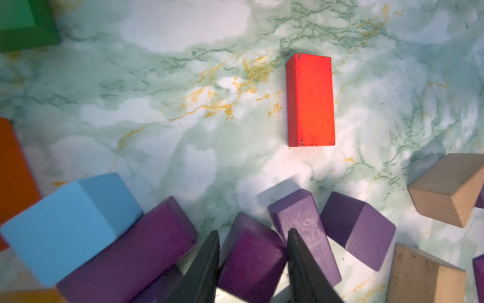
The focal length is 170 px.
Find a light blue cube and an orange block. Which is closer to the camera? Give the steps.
Light blue cube: at (61, 231), depth: about 7.1 cm
Orange block: at (308, 68), depth: about 11.9 cm
Depths: 7.1 < 11.9
Answer: light blue cube
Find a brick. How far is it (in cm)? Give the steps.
Location: (357, 226)
Edges: (343, 247), (373, 207)
Span in pixels = sqrt((373 - 343)^2 + (247 - 207)^2) = 50 px
Real span: about 3.0 cm
Depth = focal length * real span / span in pixels = 170 * 3.0 / 50 = 10.2 cm
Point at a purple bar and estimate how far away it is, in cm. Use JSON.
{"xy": [113, 277], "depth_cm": 8.6}
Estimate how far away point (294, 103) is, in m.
0.120
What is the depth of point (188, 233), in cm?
9.5
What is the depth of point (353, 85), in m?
0.145
